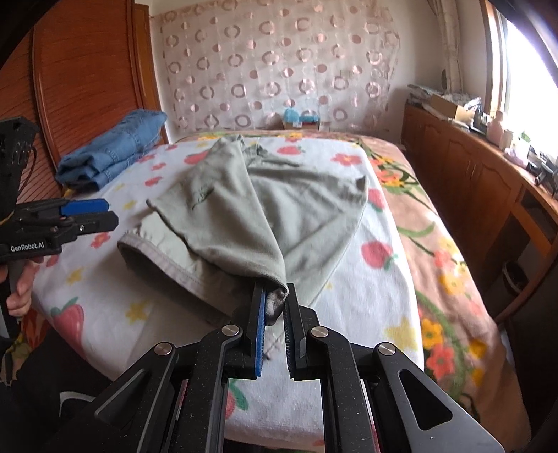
Q: How far is the spot at pixel x=145, y=334 from me, looking through this camera? Tell me briefly.
A: Maybe 13.3 centimetres.
Q: How much distance separates the camera from the spot at pixel x=175, y=313? Tell me briefly.
A: Maybe 15.1 centimetres.
Q: Estimate how far from the lens the spot at pixel x=234, y=362 is. Tell me briefly.
A: Somewhere near 6.4 centimetres.
Q: Does the spot at pixel x=370, y=121 appear closer to the camera than the spot at pixel x=371, y=353 in this picture?
A: no
Q: depth from camera for the spot at pixel x=124, y=111
Tell me briefly.
A: Around 91.6 centimetres.
Q: Based on this photo, what's the distance between the spot at pixel x=234, y=362 and the spot at pixel x=371, y=353? Tell me briefly.
A: roughly 5.1 centimetres
Q: distance from camera to the spot at pixel x=242, y=108? Tell me briefly.
A: About 190.9 centimetres from the camera.
